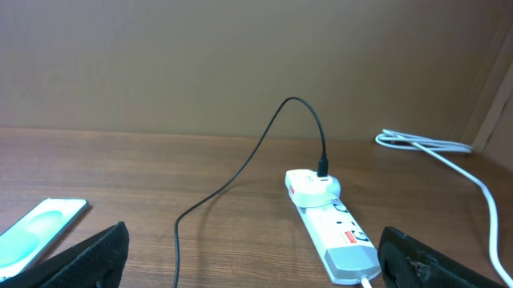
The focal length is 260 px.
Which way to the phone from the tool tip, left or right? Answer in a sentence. In this image, the phone sits on the gripper's left.
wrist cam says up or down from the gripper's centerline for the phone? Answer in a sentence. To point straight at the phone, the robot's hand shifts in its camera picture down.
